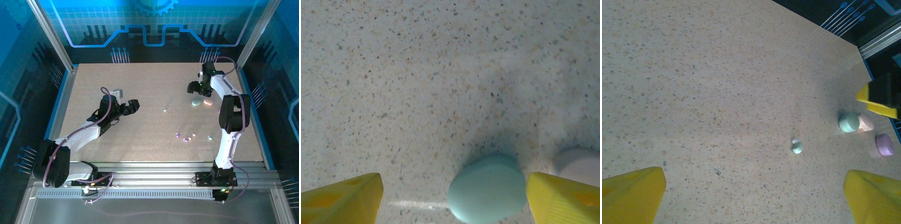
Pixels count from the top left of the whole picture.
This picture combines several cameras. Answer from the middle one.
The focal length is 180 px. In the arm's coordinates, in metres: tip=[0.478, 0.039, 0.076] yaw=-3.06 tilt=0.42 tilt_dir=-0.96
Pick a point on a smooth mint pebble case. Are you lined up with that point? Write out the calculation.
Smooth mint pebble case: pixel (488, 189)
Spot straight below the gripper: (469, 148)
Gap right in the image ≈ 0.016 m
Gap up in the image ≈ -0.021 m
Image right, in the arm's axes = (cos(yaw), sin(yaw)) = (cos(-3.06), sin(-3.06)) = (-0.997, -0.082)
Image up, in the arm's axes = (-sin(yaw), cos(yaw)) = (0.082, -0.997)
Move = gap right × image right + gap up × image up = 0.016 × (-0.997, -0.082) + (-0.021) × (0.082, -0.997) = (-0.018, 0.020) m
Goal = tip + move = (0.478, 0.039) + (-0.018, 0.020) = (0.460, 0.059) m
Distance to move = √((-0.018)² + 0.020²) = 0.027 m
Lined up (within 0.02 m)? 0.027 ≥ 0.02, so no
